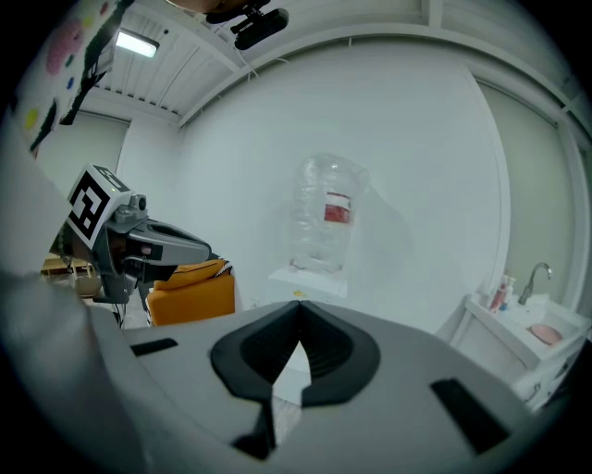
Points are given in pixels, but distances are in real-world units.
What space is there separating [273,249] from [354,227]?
0.530 metres

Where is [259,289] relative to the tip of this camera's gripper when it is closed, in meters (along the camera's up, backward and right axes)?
(-0.372, -0.874, -0.296)

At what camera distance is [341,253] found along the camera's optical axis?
52.3 centimetres

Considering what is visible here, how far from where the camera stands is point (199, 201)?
4.543ft

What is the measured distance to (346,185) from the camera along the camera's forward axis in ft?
1.564

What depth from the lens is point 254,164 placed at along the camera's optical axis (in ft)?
3.282

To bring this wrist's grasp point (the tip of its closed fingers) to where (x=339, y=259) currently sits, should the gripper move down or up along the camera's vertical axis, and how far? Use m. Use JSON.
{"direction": "down", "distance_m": 0.053}

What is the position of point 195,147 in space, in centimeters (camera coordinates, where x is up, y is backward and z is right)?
(123.7, -156.9, -152.0)

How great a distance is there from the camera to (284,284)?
48.4 centimetres

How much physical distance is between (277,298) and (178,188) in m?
2.461

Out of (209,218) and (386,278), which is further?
(209,218)

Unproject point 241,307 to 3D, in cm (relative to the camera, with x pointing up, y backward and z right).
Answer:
(-66.0, -108.7, -50.9)

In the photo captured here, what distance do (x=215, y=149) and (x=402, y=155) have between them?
171.9 centimetres

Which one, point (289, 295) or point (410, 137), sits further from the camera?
point (410, 137)

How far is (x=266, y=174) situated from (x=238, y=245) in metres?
0.598

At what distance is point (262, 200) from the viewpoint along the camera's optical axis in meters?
0.958

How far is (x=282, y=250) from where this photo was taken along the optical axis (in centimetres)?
88.4

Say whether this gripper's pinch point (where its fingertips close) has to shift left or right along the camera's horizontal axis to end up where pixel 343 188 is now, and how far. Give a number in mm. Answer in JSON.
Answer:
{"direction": "right", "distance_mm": 163}

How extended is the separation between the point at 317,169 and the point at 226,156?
117.9cm

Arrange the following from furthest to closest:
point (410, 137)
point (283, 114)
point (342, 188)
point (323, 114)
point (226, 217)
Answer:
point (226, 217) > point (283, 114) > point (323, 114) > point (410, 137) > point (342, 188)

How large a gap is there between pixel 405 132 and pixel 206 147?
2.008m

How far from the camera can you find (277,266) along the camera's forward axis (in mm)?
901

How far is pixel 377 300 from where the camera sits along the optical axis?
2.075ft

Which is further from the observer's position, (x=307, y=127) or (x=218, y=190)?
(x=218, y=190)

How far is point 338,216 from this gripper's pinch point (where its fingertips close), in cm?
40.6

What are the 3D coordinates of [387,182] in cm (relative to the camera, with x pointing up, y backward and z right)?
(24.9, -61.4, 43.7)

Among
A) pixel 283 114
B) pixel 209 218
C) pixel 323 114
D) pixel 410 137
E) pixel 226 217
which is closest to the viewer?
pixel 410 137
